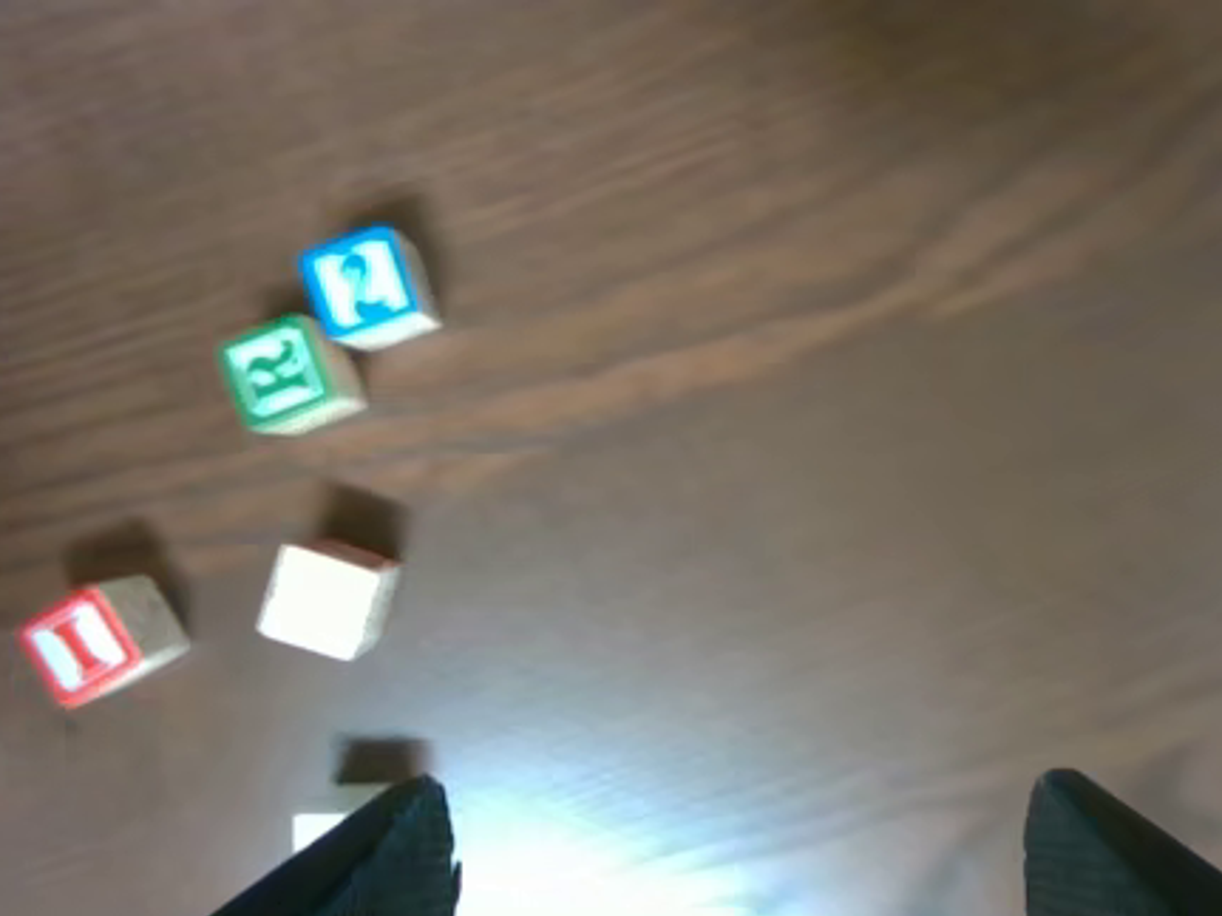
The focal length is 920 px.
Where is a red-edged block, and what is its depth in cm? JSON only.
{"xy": [83, 650], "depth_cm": 29.3}
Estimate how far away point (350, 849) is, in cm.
7.7
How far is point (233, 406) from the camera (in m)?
0.321
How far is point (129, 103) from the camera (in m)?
0.314
